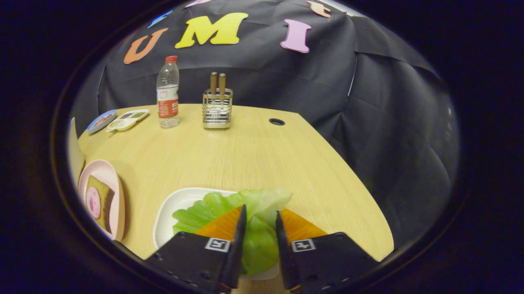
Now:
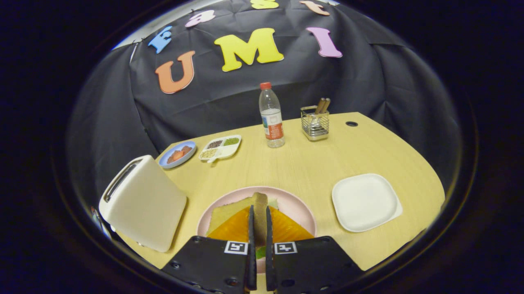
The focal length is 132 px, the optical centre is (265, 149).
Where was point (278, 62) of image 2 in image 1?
[230, 46]
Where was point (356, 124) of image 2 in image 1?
[282, 123]
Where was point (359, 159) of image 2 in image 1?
[243, 164]
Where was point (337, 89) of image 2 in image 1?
[286, 86]
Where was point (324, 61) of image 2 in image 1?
[282, 53]
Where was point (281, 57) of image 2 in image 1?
[236, 41]
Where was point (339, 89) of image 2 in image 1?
[288, 86]
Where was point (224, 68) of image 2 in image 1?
[177, 45]
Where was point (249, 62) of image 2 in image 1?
[202, 41]
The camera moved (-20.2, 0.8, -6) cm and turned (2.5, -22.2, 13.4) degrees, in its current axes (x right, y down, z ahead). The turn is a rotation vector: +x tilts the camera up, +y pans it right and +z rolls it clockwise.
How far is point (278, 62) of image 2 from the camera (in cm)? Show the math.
Same point in image 1: (230, 46)
Lens distortion: too large to triangulate
Depth by eye: about 57.3 cm
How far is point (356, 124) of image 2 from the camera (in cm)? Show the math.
Same point in image 1: (282, 123)
Lens distortion: too large to triangulate
Depth by eye: about 49.6 cm
